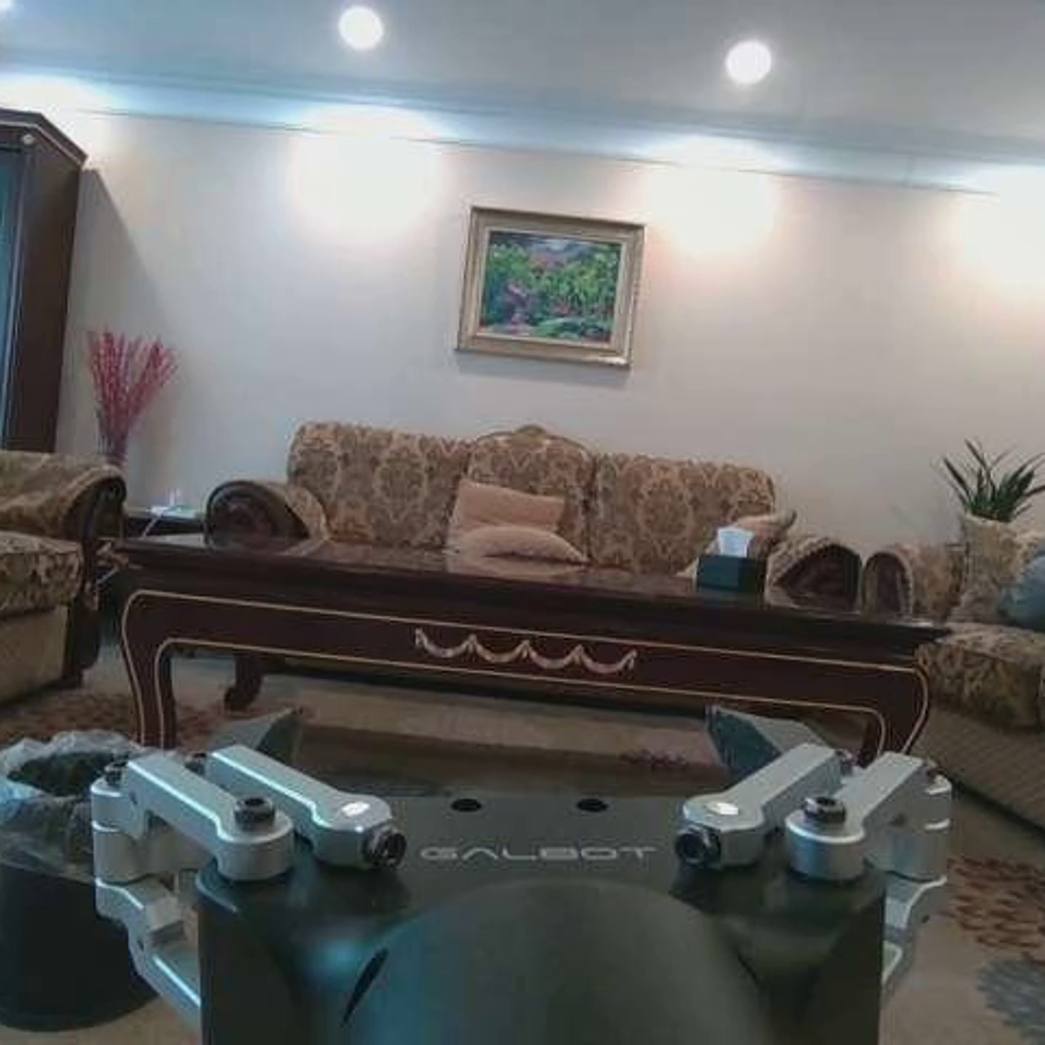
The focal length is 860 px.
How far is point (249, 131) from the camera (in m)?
3.892
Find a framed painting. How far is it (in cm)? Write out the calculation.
Pixel: (551, 281)
Edges: (466, 278), (633, 296)
Apparent size = sqrt((633 - 466)**2 + (296 - 278)**2) = 168 px
Actual size ~ 75.8 cm
Depth = focal length * actual size / apparent size = 860 * 75.8 / 168 = 388.0 cm
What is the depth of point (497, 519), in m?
3.466
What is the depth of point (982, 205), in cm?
381.6
